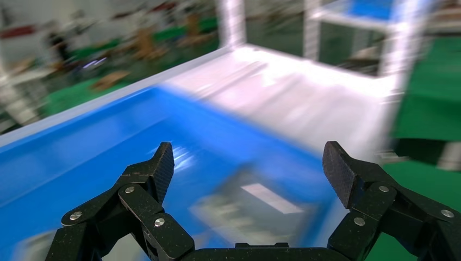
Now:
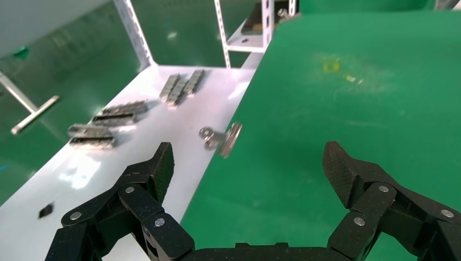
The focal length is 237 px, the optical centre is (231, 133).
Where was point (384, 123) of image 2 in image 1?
out of view
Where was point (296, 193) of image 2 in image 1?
out of view
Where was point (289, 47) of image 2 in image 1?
hidden
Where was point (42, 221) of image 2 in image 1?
out of view
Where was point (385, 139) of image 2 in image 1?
out of view
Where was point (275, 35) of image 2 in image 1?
hidden
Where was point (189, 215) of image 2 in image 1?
out of view
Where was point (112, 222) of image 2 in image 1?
on the gripper
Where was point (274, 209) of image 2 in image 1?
out of view
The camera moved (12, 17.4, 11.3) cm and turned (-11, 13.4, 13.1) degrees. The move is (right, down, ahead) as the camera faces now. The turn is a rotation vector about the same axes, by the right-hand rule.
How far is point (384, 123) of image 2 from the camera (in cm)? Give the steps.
Match in image 1: out of view, so can't triangulate
Depth ≈ 37.0 cm
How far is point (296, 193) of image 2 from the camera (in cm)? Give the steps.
Match in image 1: out of view, so can't triangulate
Depth ≈ 31.3 cm
